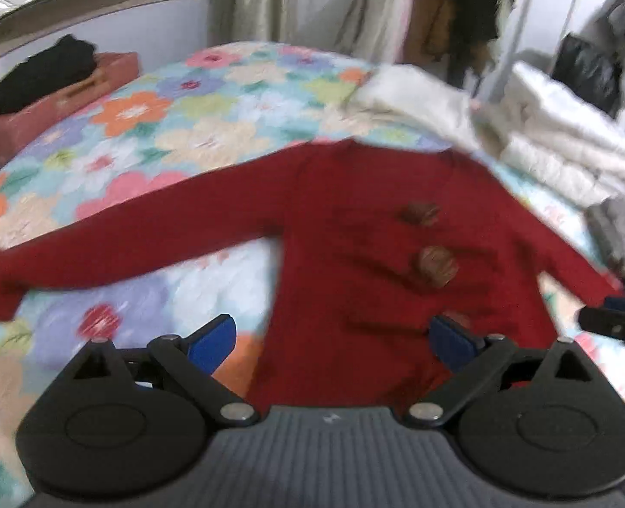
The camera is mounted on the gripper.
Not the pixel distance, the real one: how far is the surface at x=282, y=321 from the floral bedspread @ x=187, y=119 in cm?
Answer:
41.5
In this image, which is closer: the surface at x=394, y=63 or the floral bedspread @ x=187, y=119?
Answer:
floral bedspread @ x=187, y=119
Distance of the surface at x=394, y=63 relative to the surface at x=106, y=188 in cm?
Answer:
107.5
